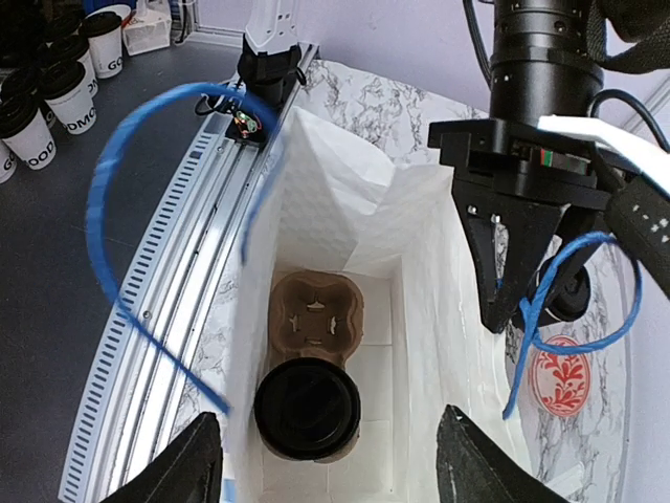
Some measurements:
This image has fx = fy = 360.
Work out which of the spot at pixel (592, 283) and the spot at pixel (28, 117) is closer to the camera. Answer: the spot at pixel (28, 117)
Estimate the distance from the camera to the spot at pixel (291, 390). Answer: 27.8 centimetres
Could you estimate how far the spot at pixel (69, 49) is from the camera? Answer: 44.6 centimetres
Estimate, in the real 3D scene, the distance from the spot at pixel (592, 283) to the spot at pixel (291, 390). Answer: 58.0 centimetres
Check: the spot at pixel (399, 311) nearer than 29 centimetres to camera? Answer: no
Need depth of the spot at pixel (571, 310) from the camera. Answer: 37.1 centimetres
I want to know how far the spot at pixel (380, 374) is from the camera. Answer: 42.6 centimetres
how far the spot at pixel (69, 49) from the spot at pixel (571, 310) Answer: 85.7 centimetres
